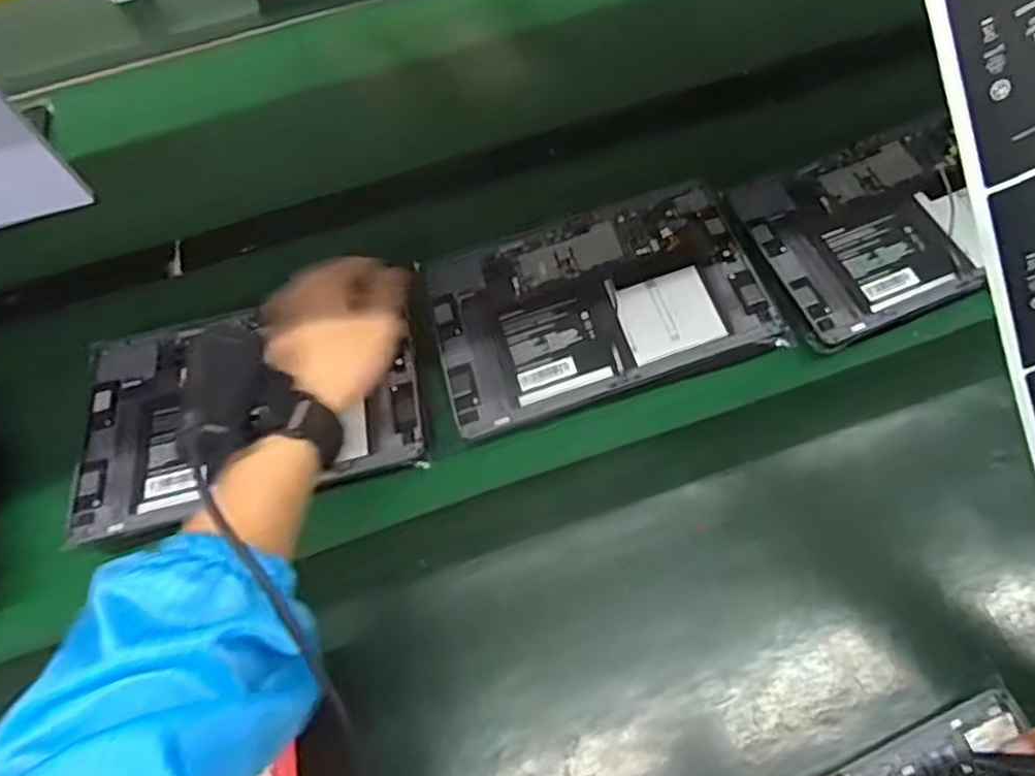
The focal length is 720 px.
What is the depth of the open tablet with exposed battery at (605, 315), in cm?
57.5
